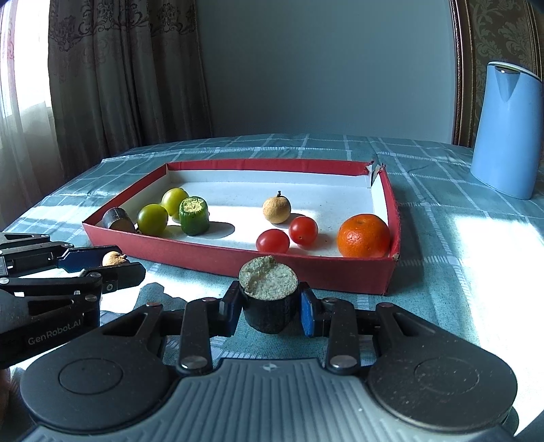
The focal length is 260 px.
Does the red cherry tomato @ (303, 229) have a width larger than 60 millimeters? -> no
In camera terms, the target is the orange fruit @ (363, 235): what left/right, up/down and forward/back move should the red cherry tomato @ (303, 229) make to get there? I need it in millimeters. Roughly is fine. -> 41 millimeters to the right, 4 millimeters down, 37 millimeters back
